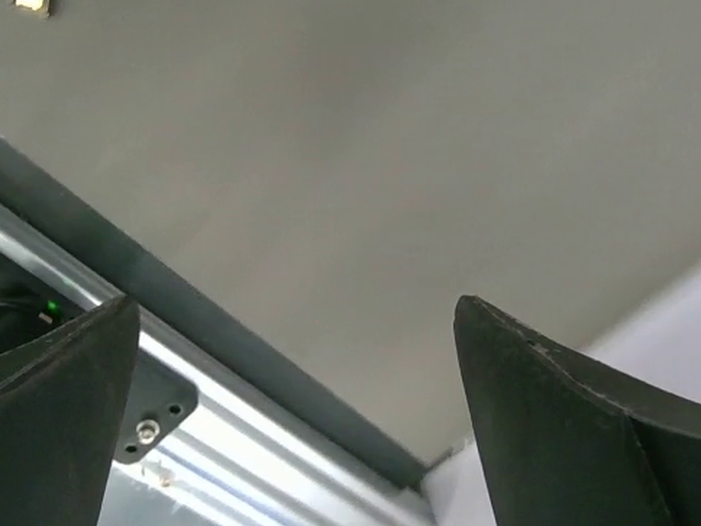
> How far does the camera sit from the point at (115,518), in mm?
374 mm
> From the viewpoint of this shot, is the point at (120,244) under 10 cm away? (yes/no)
No
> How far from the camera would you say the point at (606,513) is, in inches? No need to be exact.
3 in
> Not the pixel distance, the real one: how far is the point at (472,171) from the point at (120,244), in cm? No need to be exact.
18 cm
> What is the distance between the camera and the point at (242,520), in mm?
388 mm
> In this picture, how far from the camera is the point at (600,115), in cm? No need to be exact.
29 cm
